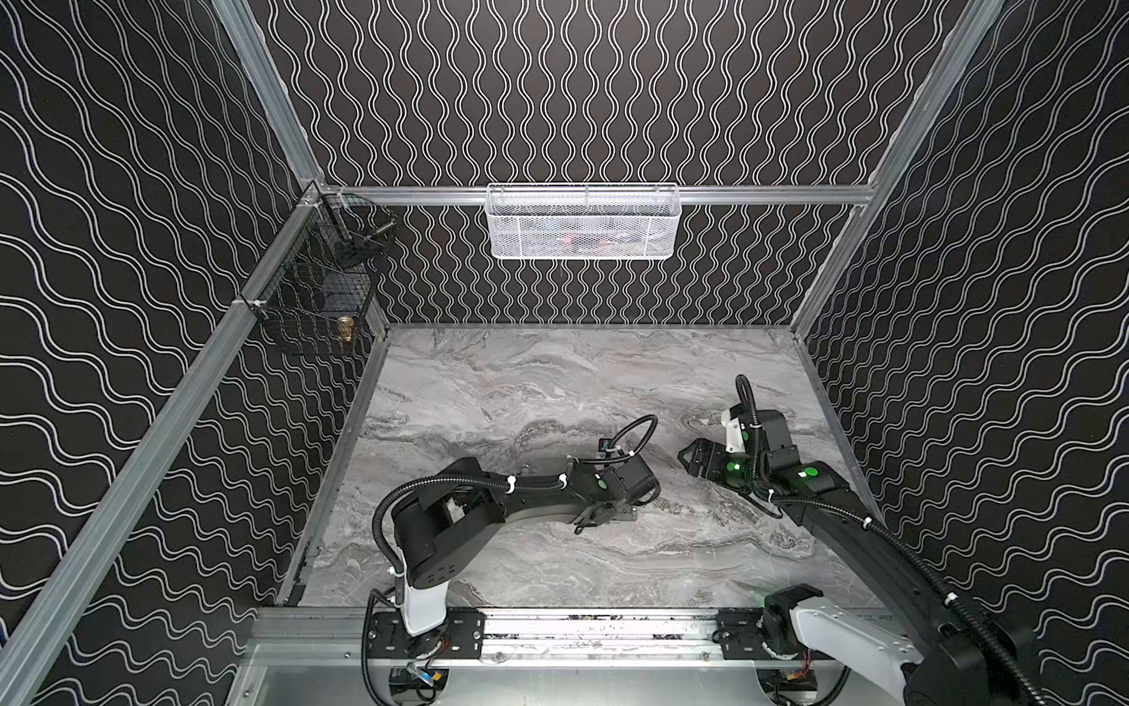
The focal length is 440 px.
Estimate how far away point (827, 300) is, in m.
1.144
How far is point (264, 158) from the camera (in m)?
0.800
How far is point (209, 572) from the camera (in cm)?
67.0
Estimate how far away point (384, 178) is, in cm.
94.3
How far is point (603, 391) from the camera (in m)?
1.089
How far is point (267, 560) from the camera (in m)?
0.803
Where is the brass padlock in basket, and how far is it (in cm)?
(346, 323), 82.8 cm
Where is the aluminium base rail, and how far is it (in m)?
(281, 638), 0.770 m
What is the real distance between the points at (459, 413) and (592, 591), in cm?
49.5
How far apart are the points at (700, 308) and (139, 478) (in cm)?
116.4
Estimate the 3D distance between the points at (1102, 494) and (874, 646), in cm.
33.6
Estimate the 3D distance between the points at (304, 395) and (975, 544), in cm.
124.4
